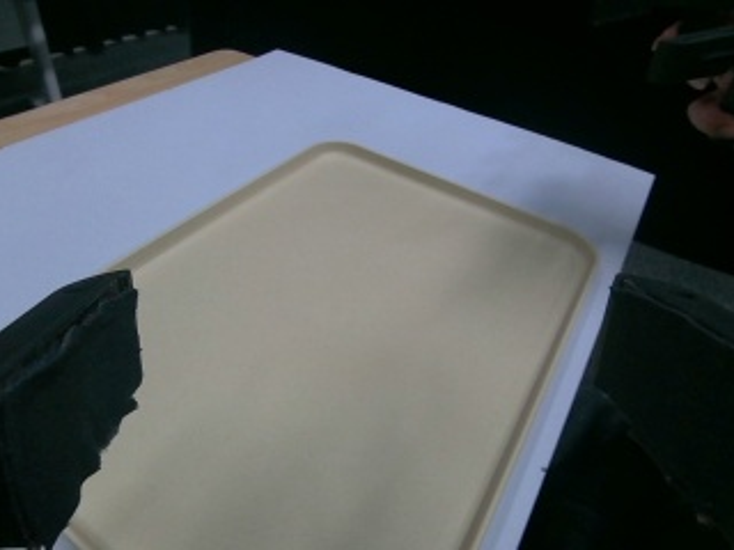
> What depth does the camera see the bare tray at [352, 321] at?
32.3 centimeters.
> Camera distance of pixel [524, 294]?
37.0 centimeters.
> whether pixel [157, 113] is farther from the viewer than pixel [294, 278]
Yes.
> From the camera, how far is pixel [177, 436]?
24.4 centimeters.
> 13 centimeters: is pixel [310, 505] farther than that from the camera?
Yes.
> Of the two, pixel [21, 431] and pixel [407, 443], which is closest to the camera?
Pixel [21, 431].
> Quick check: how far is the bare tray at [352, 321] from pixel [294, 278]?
5.4 centimeters.
